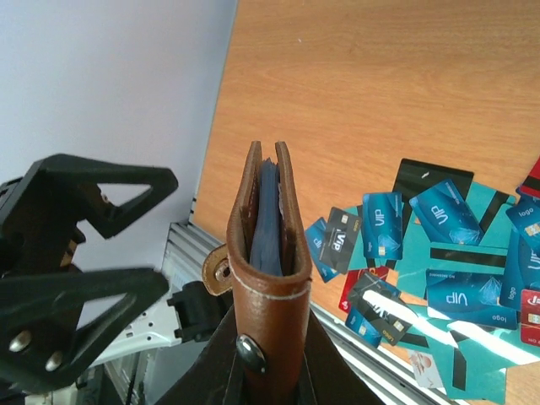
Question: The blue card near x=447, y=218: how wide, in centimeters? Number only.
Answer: 5.2

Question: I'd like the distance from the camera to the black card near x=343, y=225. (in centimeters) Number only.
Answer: 47.2

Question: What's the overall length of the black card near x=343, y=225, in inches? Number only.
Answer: 3.2

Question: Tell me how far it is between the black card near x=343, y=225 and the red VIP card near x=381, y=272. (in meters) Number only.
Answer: 0.082

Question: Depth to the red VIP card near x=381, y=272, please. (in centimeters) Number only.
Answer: 43.0

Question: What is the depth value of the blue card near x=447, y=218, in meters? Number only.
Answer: 0.374

